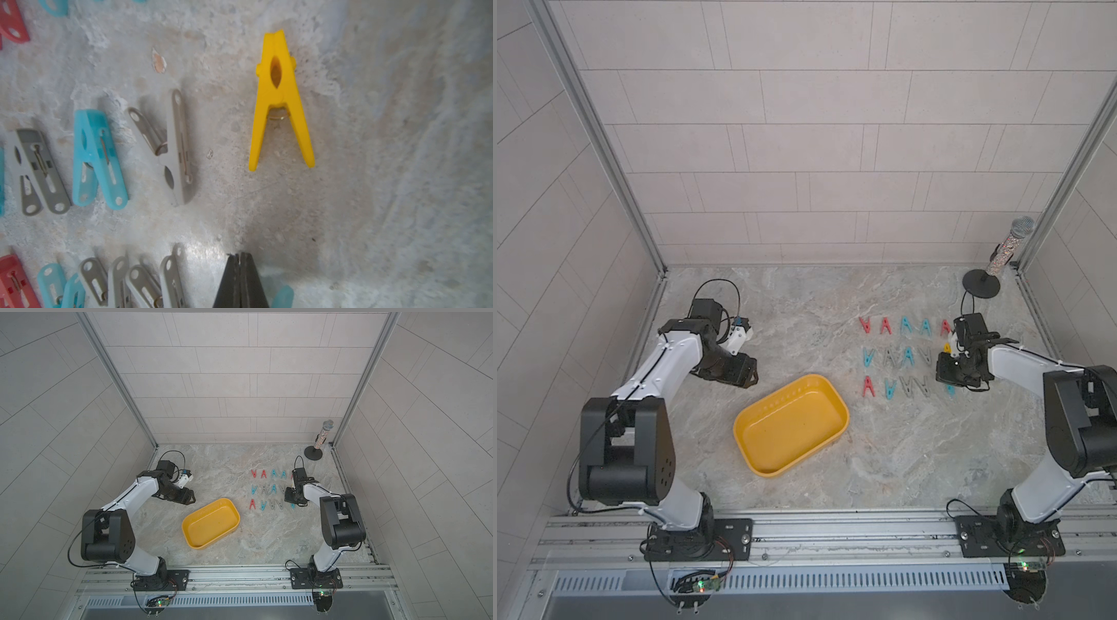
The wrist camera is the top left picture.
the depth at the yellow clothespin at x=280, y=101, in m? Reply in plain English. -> From where the picture was taken, the yellow clothespin at x=280, y=101 is about 0.074 metres away.
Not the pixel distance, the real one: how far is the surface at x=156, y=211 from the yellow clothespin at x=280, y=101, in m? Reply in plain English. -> The real-world distance between the surface at x=156, y=211 and the yellow clothespin at x=280, y=101 is approximately 0.094 metres.
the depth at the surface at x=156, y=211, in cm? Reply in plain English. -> From the lens, the surface at x=156, y=211 is about 10.9 centimetres away.
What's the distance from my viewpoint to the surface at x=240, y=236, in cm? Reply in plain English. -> From where the picture was taken, the surface at x=240, y=236 is about 10.0 centimetres away.
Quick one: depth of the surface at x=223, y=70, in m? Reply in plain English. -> The z-distance from the camera to the surface at x=223, y=70 is 0.088 metres.
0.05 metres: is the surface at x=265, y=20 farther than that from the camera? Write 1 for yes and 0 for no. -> 1
